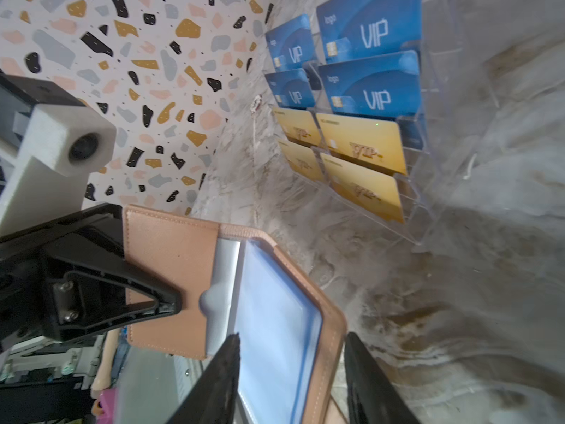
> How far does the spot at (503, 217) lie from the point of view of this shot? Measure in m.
0.139 metres
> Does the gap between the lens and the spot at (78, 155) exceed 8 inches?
no
